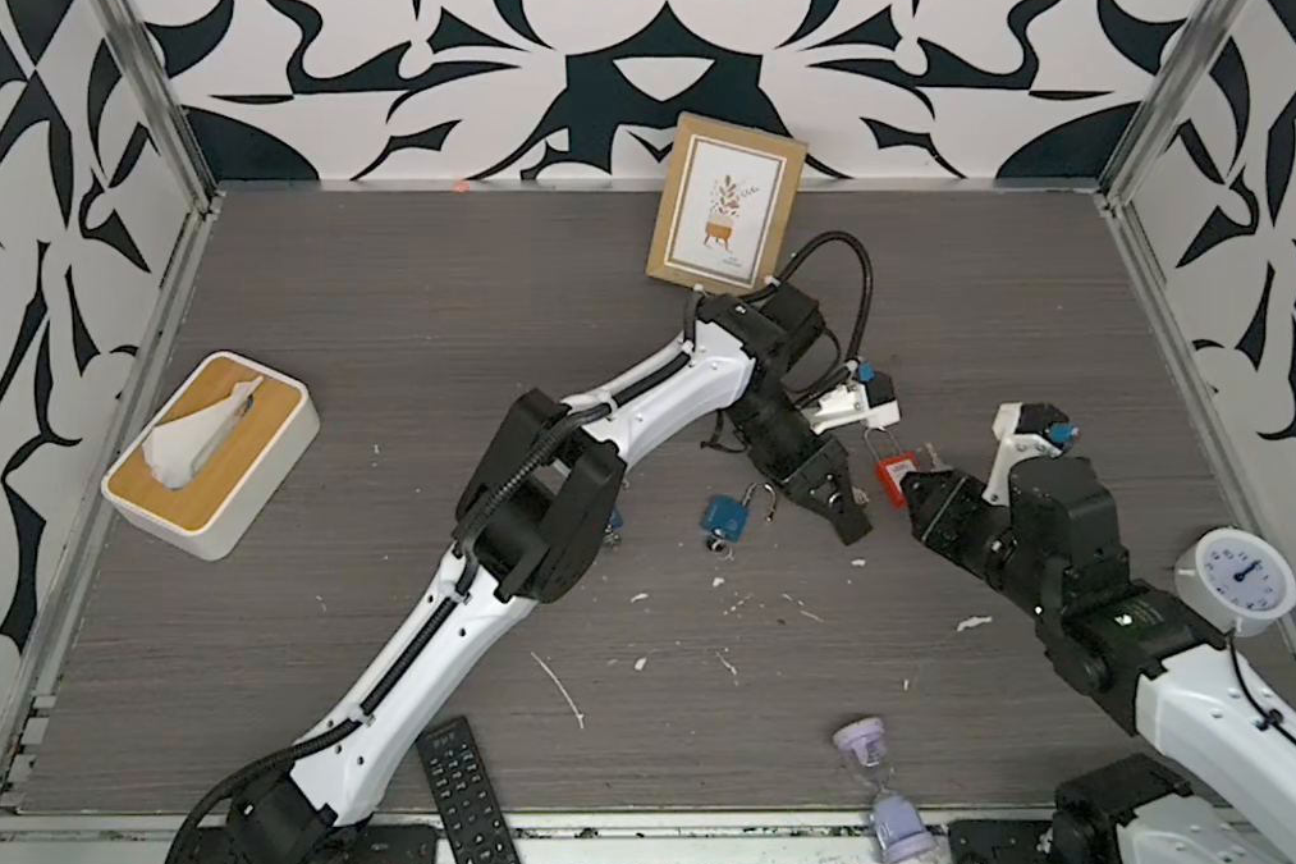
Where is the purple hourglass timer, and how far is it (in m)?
(902, 841), 0.747 m
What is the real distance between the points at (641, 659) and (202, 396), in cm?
50.3
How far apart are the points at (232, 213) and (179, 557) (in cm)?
47.8
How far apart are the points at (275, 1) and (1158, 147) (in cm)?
106.8
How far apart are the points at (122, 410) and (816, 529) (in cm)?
77.3
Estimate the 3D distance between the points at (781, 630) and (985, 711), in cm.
18.4
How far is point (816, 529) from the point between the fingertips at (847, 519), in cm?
3.1
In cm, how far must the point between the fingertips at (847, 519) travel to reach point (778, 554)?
7.5
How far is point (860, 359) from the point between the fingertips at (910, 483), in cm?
12.5
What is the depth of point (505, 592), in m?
0.668
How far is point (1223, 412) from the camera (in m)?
1.095
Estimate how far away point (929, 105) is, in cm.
120.6
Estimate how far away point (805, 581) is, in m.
0.912
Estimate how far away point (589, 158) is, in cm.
125.7
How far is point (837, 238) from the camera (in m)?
0.938
